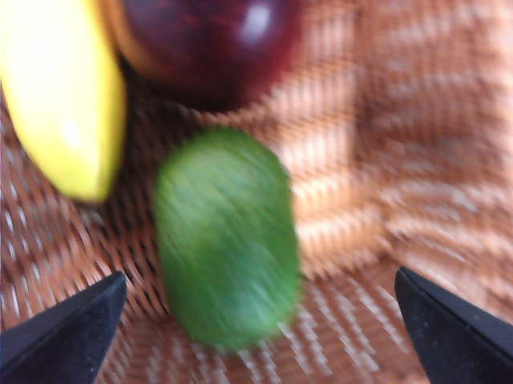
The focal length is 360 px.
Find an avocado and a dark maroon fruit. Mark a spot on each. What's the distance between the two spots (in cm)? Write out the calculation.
Avocado: pixel (226, 241), depth ≈ 11.8 cm
Dark maroon fruit: pixel (209, 41), depth ≈ 10.6 cm
Difference in the image plane ≈ 6.0 cm
Depth difference = 11.8 − 10.6 = 1.2 cm
Distance = √(difference in the image plane² + depth difference²) = √(6.0² + 1.2²) = 6.1 cm
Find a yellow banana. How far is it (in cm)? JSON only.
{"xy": [65, 105], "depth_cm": 12.0}
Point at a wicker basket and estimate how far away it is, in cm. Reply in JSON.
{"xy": [361, 160], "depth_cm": 18.4}
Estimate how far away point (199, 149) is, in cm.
12.1
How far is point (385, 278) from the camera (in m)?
0.177
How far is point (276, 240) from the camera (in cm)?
12.5
